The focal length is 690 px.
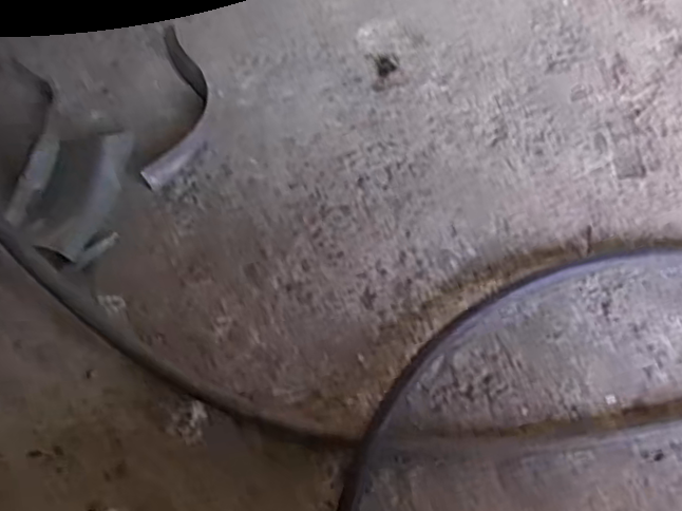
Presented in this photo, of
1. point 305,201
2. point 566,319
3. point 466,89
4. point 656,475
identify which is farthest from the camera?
point 466,89

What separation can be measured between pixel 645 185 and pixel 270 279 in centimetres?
37.9

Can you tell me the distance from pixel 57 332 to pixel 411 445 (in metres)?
0.324

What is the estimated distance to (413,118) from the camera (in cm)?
72.4

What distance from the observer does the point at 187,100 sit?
0.732 metres

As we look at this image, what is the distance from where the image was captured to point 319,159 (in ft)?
2.294

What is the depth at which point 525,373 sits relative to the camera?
0.584m

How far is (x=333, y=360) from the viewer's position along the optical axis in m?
0.593

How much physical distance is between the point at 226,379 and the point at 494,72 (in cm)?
43.8

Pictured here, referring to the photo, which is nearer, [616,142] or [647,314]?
[647,314]

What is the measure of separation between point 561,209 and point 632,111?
0.518 feet

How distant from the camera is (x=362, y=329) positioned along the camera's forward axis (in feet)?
1.987

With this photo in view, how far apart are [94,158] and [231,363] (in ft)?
0.859

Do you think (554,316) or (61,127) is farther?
(61,127)

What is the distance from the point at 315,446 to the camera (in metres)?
0.553

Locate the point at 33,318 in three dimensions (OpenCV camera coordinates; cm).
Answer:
(-27.3, 5.6, 61.4)

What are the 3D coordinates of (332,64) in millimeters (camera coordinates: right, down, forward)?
(-10, -209, 760)

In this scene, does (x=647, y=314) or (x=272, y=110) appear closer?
(x=647, y=314)

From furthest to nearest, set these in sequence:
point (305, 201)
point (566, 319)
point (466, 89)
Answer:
point (466, 89), point (305, 201), point (566, 319)

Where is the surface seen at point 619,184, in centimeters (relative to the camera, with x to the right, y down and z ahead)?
(27.4, -7.0, 68.3)

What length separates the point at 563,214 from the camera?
66.2 centimetres

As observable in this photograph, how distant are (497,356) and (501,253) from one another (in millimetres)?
102

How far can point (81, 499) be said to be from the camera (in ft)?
1.756
